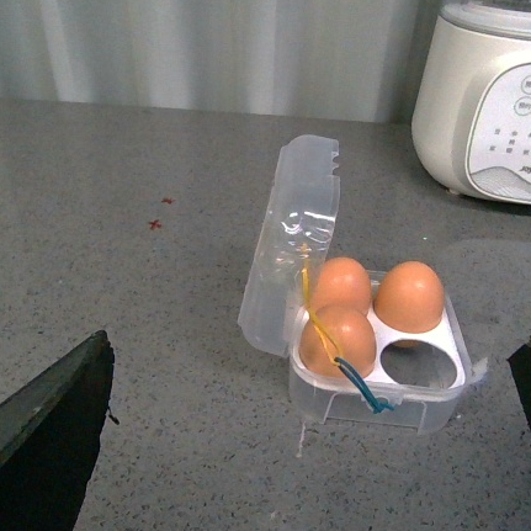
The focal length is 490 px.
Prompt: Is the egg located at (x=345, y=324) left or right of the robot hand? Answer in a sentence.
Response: To reach the egg located at (x=345, y=324), the hand has to go right.

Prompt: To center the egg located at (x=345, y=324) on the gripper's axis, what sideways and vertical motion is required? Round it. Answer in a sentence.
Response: Aligning the claw with the egg located at (x=345, y=324) in the gripper frame takes 3 cm to the right and 10 cm down.

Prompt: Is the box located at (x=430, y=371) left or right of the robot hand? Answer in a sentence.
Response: To reach the box located at (x=430, y=371), the hand has to go right.

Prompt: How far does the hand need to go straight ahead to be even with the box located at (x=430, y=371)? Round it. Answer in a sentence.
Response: Projected onto the approach axis, the distance from the fingertips to the box located at (x=430, y=371) comes to 14 cm.

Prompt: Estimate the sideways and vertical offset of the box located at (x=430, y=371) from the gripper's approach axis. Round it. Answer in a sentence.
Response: The in-plane displacement from the gripper axis to the box located at (x=430, y=371) amounts to 9 cm to the right and 14 cm down.

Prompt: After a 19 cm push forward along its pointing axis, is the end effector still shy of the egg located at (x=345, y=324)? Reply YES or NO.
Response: NO

